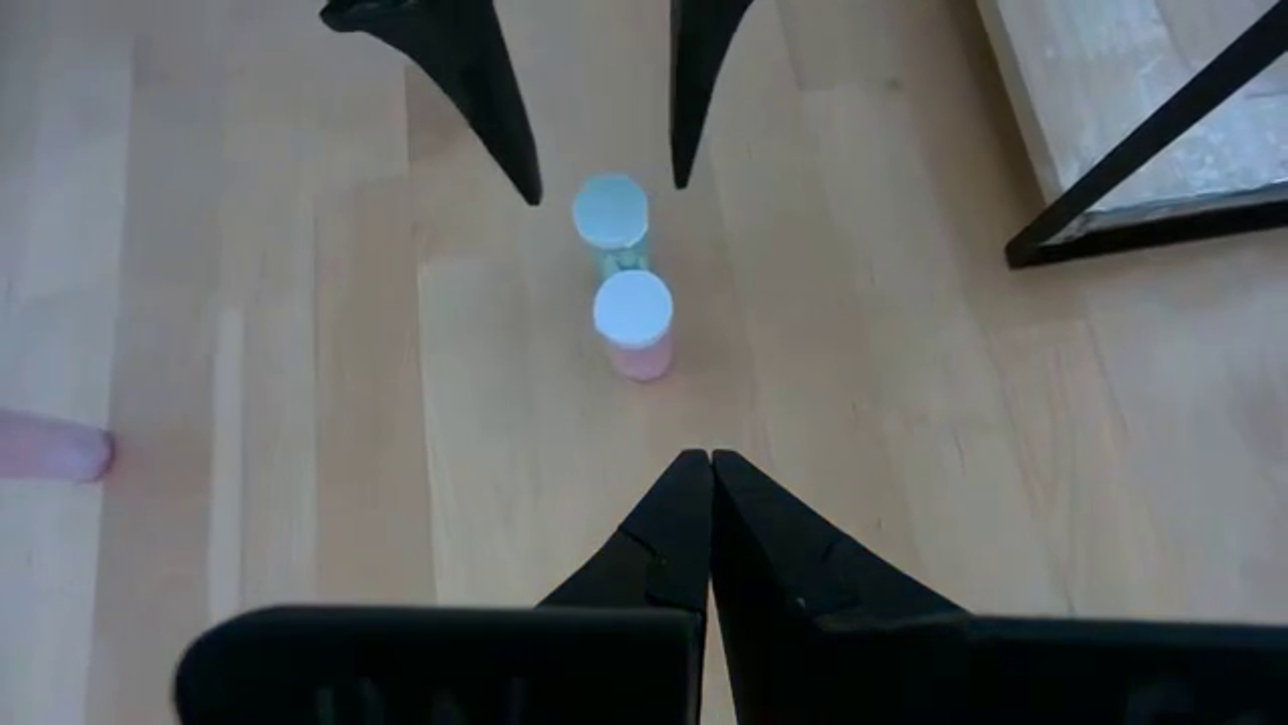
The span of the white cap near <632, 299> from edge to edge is 3 cm.
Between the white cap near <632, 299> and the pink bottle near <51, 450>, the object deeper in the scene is the pink bottle.
